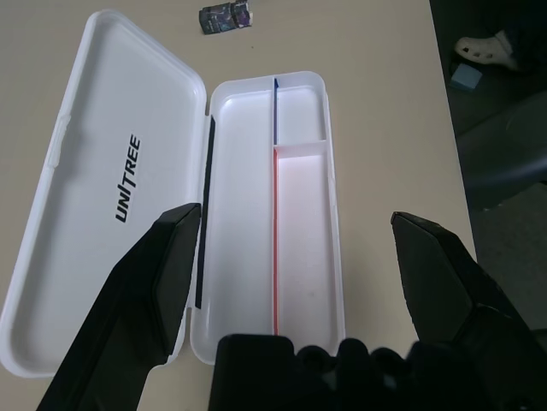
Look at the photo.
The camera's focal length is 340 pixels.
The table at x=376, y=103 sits 24.1 centimeters from the camera.
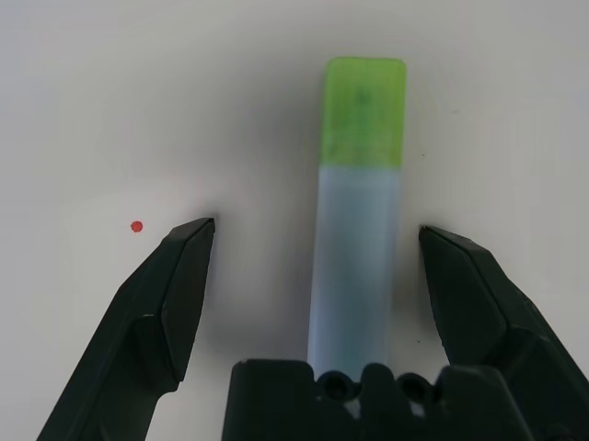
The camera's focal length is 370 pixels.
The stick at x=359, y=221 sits 10.8 centimeters from the camera.
